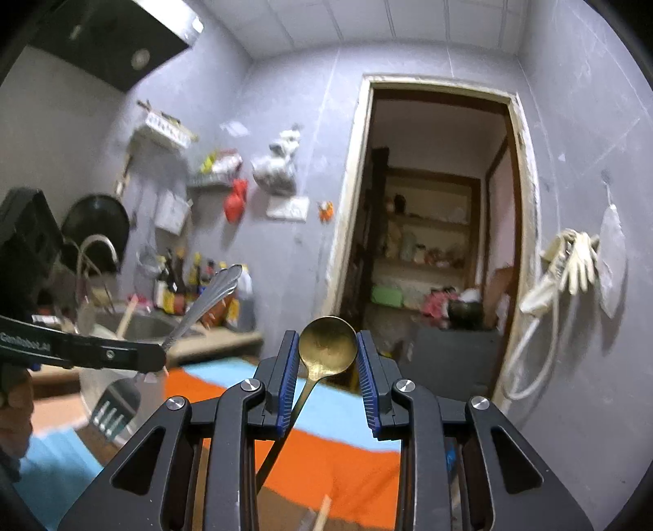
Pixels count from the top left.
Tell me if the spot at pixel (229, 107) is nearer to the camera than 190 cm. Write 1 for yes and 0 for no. 1
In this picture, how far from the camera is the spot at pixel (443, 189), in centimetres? About 201 cm from the camera.
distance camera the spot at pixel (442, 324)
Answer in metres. Approximately 1.33 m.
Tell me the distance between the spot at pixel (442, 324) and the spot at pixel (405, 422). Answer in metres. My estimate is 1.45 m.
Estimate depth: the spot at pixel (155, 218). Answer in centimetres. It's about 90 cm away.
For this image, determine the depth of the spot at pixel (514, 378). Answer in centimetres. Its depth is about 63 cm.
